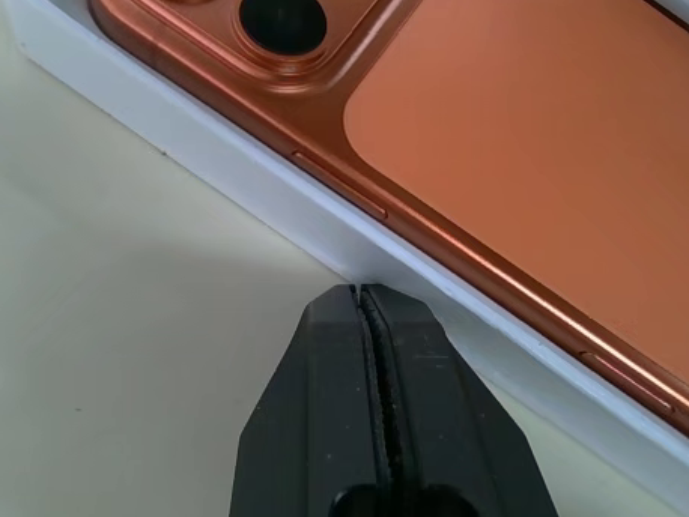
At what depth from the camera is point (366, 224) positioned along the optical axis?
0.090 m

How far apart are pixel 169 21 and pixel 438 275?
0.055 metres

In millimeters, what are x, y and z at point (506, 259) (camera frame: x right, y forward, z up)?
(24, 91, 0)

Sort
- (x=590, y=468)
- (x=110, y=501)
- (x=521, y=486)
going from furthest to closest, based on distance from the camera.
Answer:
(x=590, y=468) → (x=110, y=501) → (x=521, y=486)

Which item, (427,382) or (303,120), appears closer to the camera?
(427,382)

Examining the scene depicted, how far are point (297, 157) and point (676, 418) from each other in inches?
2.77

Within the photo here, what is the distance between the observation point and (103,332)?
90 mm

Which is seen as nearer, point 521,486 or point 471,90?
point 521,486

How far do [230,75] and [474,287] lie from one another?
0.160ft

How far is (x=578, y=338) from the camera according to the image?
0.092 meters

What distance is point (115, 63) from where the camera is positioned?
0.087 metres

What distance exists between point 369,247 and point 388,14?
1.62 inches

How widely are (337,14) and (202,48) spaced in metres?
0.024

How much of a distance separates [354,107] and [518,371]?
50 millimetres

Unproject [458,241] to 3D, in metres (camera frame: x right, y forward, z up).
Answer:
(0.017, 0.090, 0.003)

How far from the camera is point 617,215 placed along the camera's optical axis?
101 millimetres

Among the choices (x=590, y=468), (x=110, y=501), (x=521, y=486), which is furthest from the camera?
(x=590, y=468)

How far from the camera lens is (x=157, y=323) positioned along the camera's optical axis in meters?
0.093

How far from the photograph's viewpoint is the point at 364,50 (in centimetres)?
9.7

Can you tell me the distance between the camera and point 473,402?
2.64 inches

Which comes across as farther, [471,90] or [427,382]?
[471,90]

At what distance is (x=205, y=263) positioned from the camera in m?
0.099

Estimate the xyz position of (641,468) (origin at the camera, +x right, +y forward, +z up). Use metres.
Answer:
(0.050, 0.104, -0.036)
